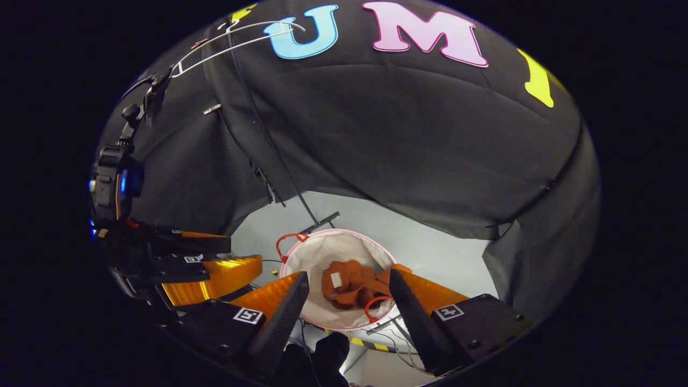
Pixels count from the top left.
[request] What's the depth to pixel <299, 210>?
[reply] Around 1.17 meters.
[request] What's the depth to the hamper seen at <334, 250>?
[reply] Around 0.67 meters.
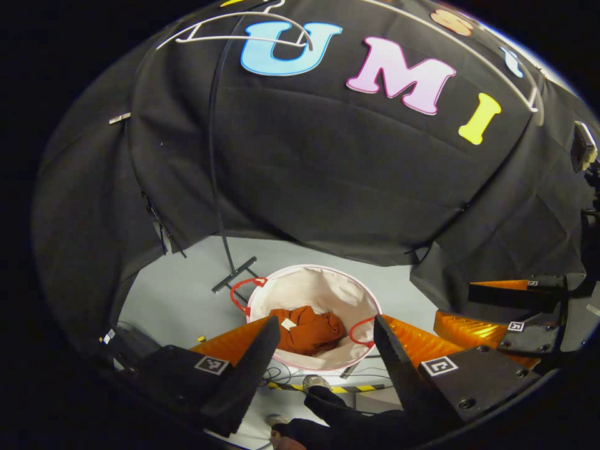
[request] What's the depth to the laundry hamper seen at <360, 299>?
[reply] Around 0.63 meters.
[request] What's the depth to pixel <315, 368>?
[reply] Around 0.42 meters.
